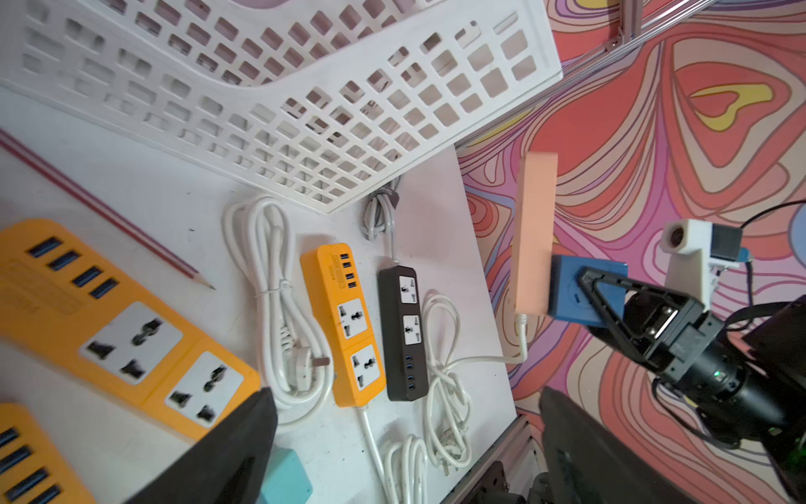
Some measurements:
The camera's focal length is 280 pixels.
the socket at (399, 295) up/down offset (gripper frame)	13.1 centimetres down
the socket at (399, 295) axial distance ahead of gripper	24.3 centimetres
